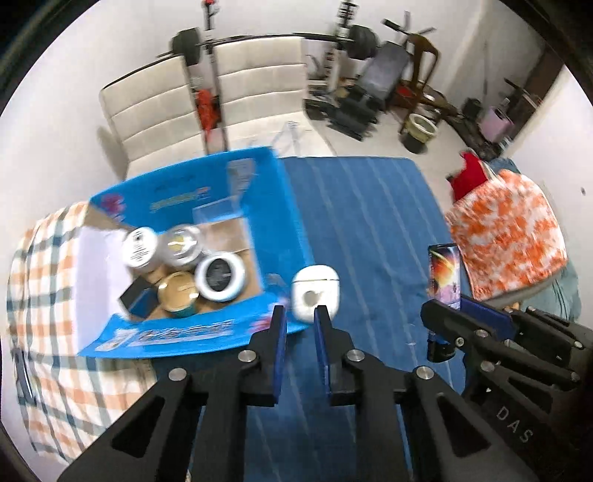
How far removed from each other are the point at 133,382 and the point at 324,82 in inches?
91.93

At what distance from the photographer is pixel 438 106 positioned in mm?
1365

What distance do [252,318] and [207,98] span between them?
5.635 ft

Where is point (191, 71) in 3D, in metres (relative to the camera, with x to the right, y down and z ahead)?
(-0.829, -1.413, 1.200)

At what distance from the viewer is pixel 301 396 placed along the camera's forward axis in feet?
0.944

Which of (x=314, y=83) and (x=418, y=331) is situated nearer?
(x=418, y=331)

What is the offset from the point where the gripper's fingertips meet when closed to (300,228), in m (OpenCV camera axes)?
(0.003, -0.063, 0.133)

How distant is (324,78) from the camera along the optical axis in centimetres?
166.6

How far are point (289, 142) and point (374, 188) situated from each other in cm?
59.5

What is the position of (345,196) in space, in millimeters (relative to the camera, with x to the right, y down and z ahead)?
(93, -109, 427)

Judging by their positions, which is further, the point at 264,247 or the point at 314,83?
the point at 314,83

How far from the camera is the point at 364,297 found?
1.158 feet

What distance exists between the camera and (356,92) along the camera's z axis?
1.327 meters

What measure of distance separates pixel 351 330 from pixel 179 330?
253mm

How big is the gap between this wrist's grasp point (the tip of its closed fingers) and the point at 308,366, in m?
0.222

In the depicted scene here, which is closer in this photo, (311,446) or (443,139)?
(311,446)

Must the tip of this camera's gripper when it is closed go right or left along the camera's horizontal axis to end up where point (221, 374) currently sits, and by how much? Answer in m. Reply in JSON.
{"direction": "left", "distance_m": 0.025}

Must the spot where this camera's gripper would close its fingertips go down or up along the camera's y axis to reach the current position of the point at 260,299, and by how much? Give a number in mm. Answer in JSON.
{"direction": "down", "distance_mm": 32}

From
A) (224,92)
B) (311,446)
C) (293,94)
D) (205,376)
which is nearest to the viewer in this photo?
(205,376)

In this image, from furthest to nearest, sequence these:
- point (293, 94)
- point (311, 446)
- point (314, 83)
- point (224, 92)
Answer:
point (314, 83), point (293, 94), point (224, 92), point (311, 446)

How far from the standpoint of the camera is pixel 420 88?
4.129ft

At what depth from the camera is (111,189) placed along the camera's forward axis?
10.43 inches

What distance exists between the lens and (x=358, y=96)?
52.52 inches

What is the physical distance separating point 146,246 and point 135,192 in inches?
3.61

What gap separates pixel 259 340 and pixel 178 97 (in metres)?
1.042

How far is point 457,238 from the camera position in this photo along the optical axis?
0.727 metres

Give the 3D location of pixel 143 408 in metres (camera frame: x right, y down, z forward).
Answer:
(-0.046, 0.046, 0.044)
